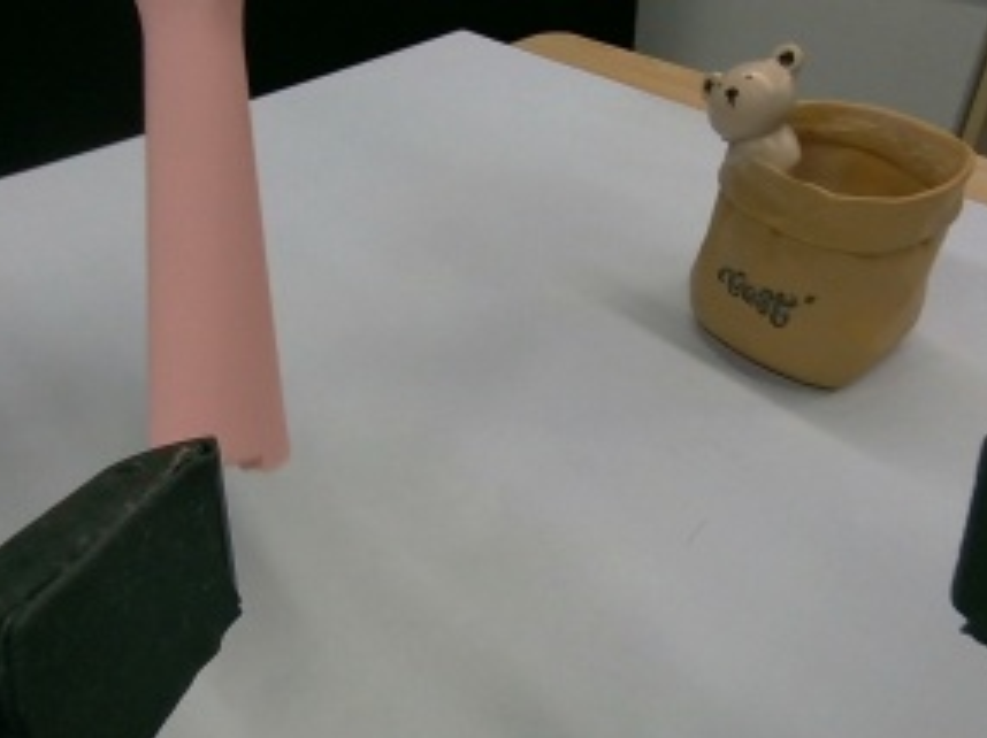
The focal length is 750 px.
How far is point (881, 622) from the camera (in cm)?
20.5
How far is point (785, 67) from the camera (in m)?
0.24
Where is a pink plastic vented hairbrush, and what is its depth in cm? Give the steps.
Pixel: (212, 322)
Edge pixels: (148, 235), (259, 233)
Span in pixels = √((259 − 148)² + (235 − 233)²) = 111 px
Physical span ≈ 2.1 cm
Depth = focal length × physical span ÷ span in pixels = 750 × 2.1 ÷ 111 = 14.2 cm
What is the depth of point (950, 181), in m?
0.22
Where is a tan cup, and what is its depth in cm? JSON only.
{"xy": [826, 232], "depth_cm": 23.3}
